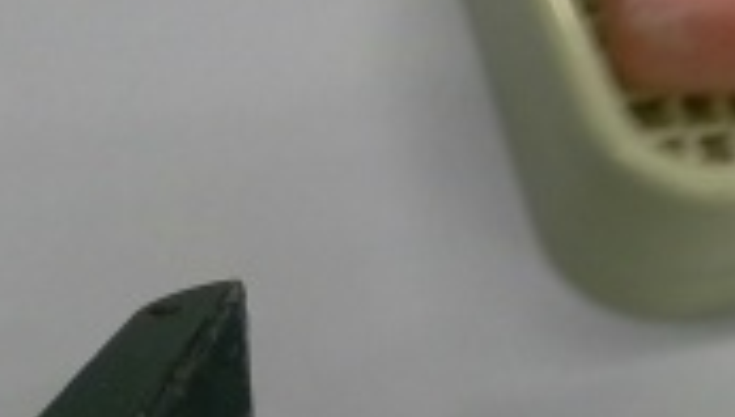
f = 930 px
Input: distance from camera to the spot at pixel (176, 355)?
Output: about 8.2 cm
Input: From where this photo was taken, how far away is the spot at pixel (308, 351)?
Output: about 15.1 cm
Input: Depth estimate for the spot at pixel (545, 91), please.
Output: about 15.6 cm
